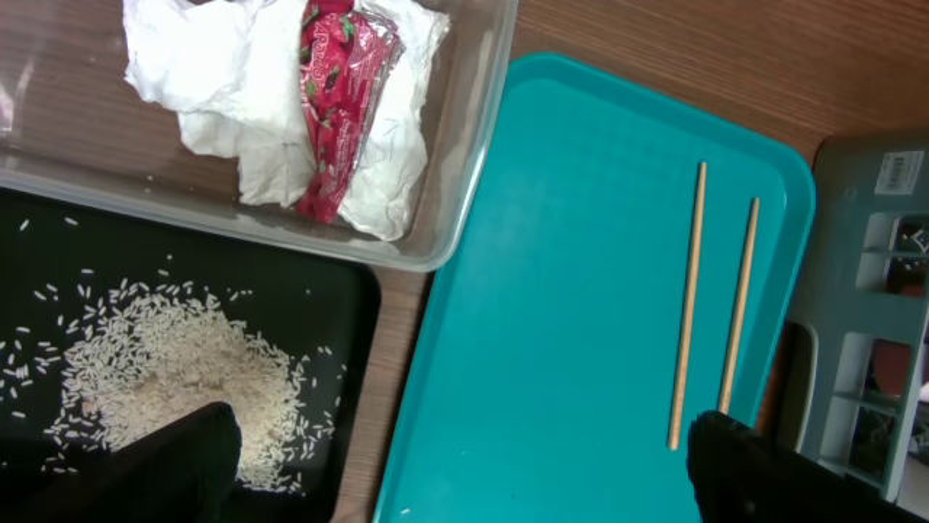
Question: Would you need to slide right to line up with the black tray near x=121, y=246?
Answer: no

Question: How far apart are the fingertips and the wooden chopstick near x=701, y=179?
Answer: around 366 mm

Question: gripper pushed 100 mm where it points... still short of the black tray near x=121, y=246?
Answer: yes

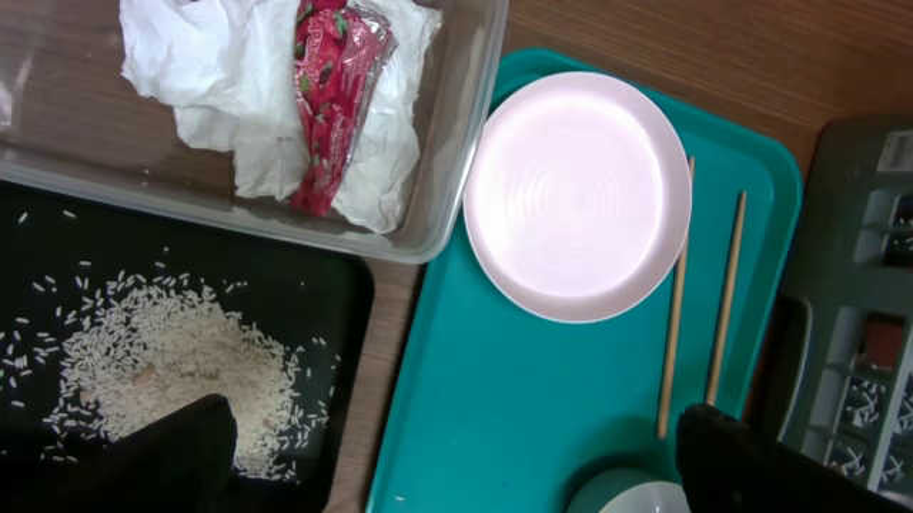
Question: Would you need to slide right to line up with the black tray near x=116, y=237?
Answer: no

Question: How far apart are the fingertips and the wooden chopstick near x=743, y=197?
Answer: around 405 mm

Question: gripper pushed 300 mm where it points... still short of the black tray near x=116, y=237?
Answer: no

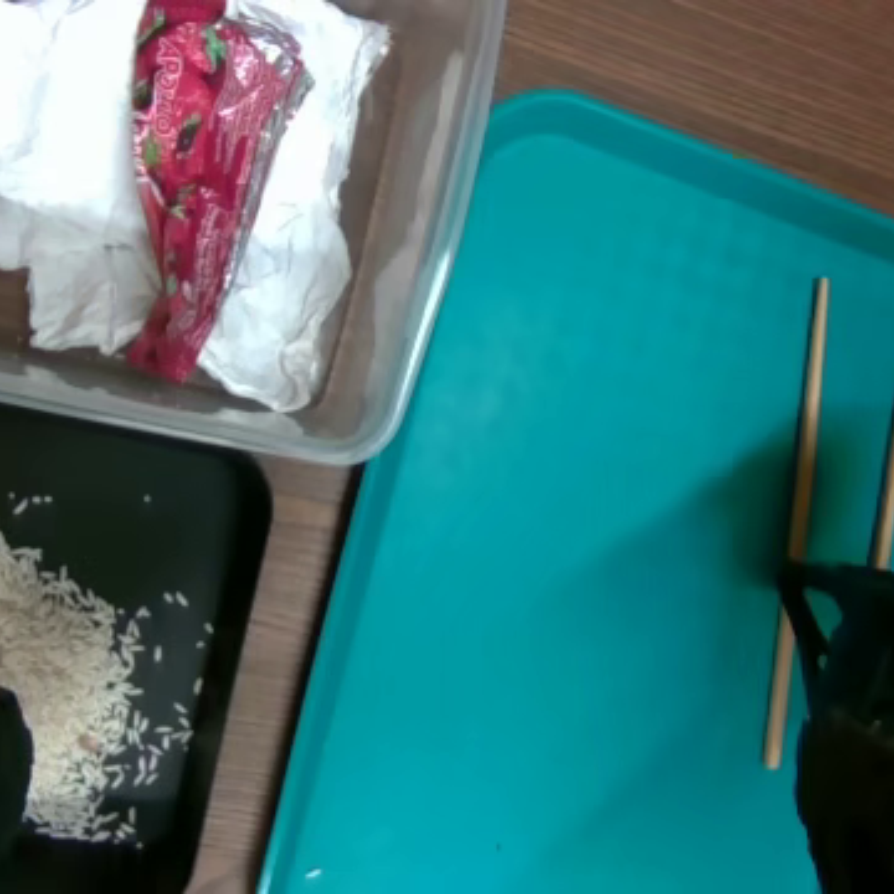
Question: Would you need to slide right to line up with the wooden chopstick near x=820, y=301?
Answer: yes

Question: gripper pushed 750 mm where it points... still short of the wooden chopstick near x=820, y=301?
Answer: no

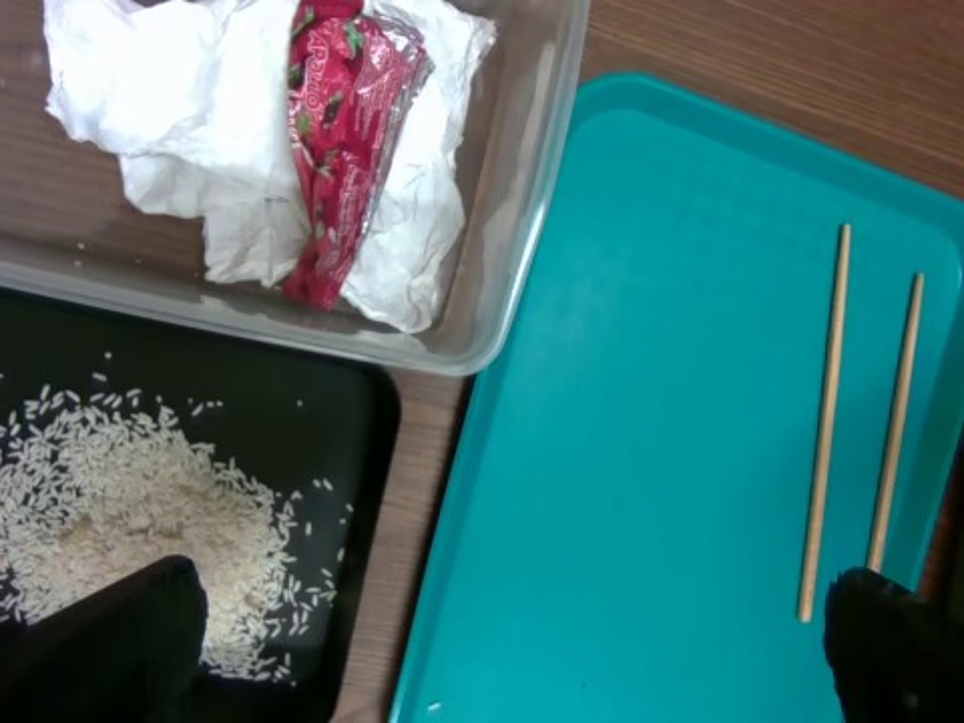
Question: Would you need to slide right to line up with the black tray near x=41, y=340?
Answer: no

Question: gripper pushed 280 mm where it points... still short of the black tray near x=41, y=340?
Answer: no

